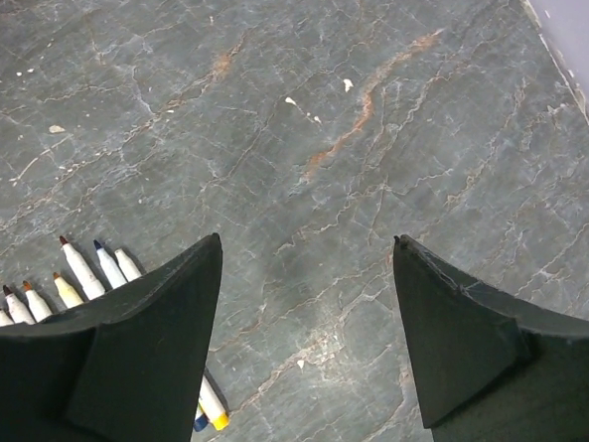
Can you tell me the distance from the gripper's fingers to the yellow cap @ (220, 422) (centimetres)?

Roughly 15.6 cm.

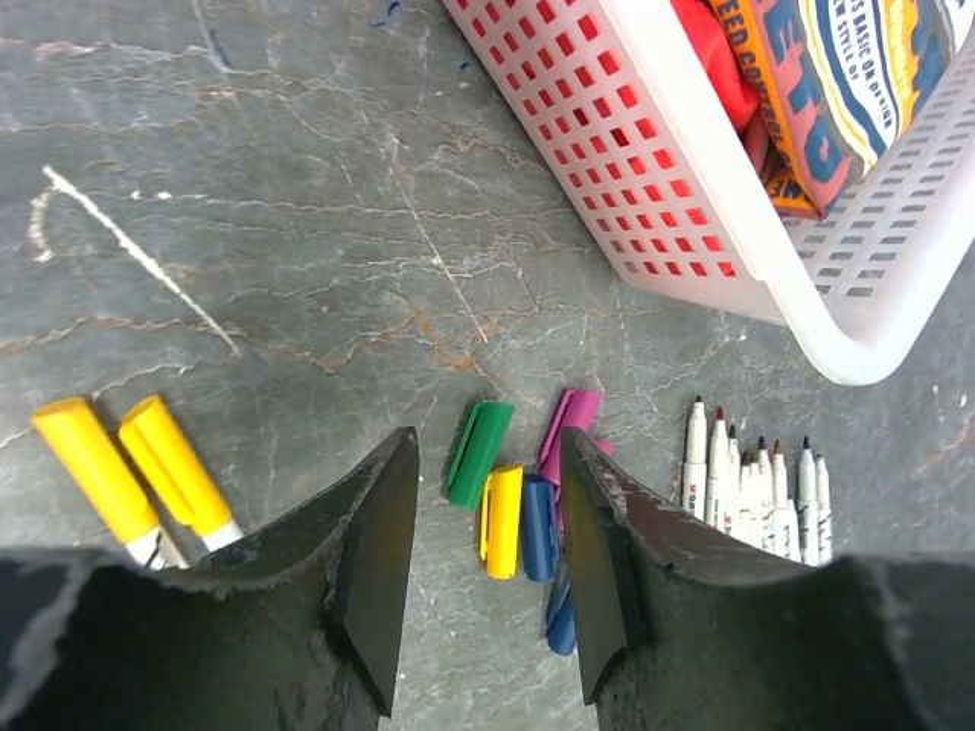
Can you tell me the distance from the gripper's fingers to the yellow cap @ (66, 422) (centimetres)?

Roughly 10.8 cm.

